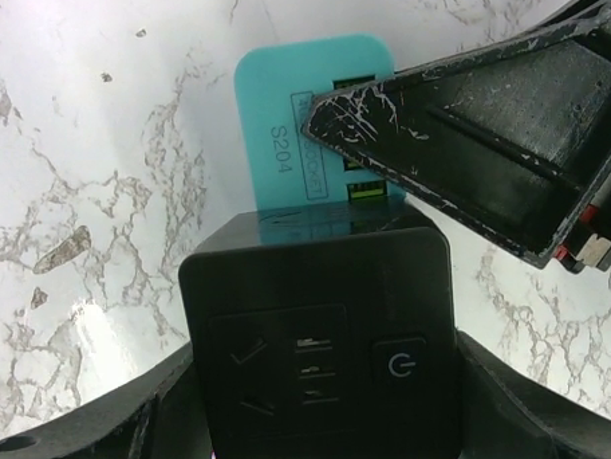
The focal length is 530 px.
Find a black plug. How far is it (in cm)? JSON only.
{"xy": [319, 305], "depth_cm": 11.4}
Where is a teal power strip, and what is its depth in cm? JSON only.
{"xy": [276, 79], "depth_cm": 16.0}
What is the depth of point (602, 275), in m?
0.273
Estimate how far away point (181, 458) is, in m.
0.106
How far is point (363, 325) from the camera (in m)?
0.115
